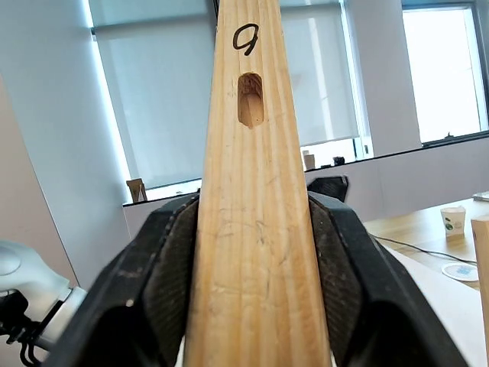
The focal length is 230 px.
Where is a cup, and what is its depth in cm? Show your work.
Pixel: (454, 215)
Edge pixels: (452, 207), (456, 234)
Span in the image = sqrt((456 - 452)^2 + (234 - 207)^2) = 27 px
Actual span ≈ 9.1 cm
Distance from the camera = focal length * actual span / span in the image = 230 * 9.1 / 27 = 77.5 cm
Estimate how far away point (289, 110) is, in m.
0.09
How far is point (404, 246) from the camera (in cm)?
78.3
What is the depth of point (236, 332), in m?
0.06
